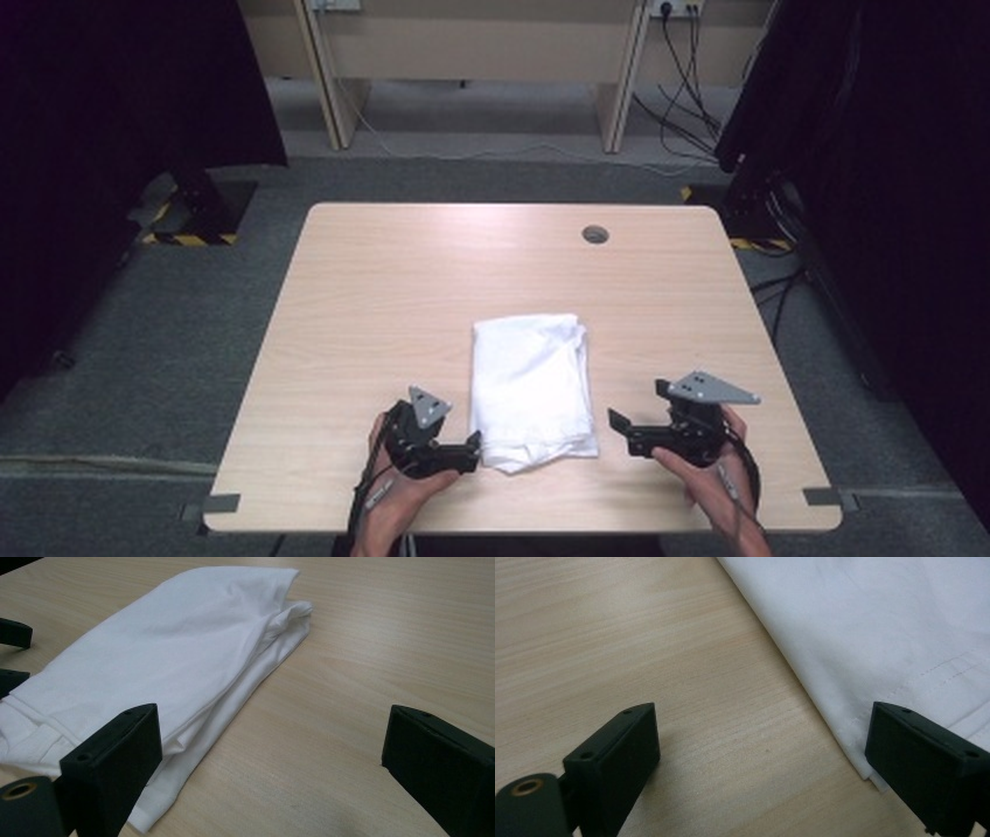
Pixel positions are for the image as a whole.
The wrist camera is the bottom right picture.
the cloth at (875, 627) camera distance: 13 centimeters
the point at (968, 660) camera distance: 13 centimeters
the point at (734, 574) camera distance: 14 centimeters
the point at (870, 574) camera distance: 15 centimeters
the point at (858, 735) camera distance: 10 centimeters
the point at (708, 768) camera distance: 10 centimeters
